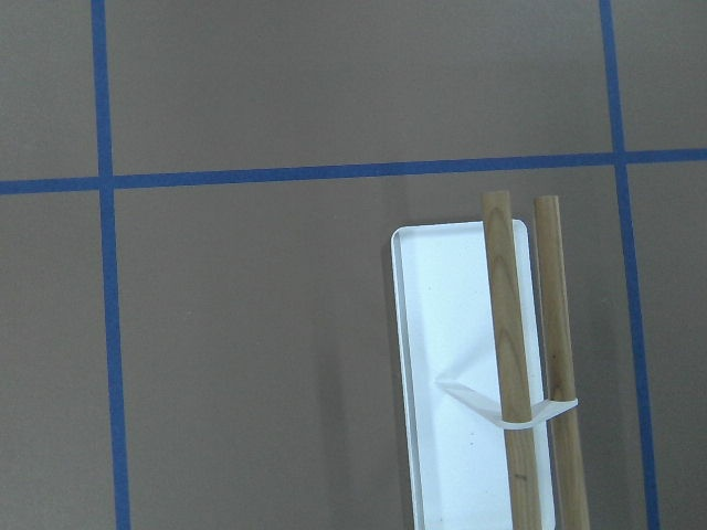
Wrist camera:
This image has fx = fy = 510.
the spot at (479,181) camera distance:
0.404 m
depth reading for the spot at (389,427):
0.388 m
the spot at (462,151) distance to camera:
0.404 m
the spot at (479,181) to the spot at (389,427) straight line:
0.203 m
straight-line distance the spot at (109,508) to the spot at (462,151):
0.373 m
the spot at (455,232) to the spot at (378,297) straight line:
0.079 m
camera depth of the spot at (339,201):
0.394 m
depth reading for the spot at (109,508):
0.369 m
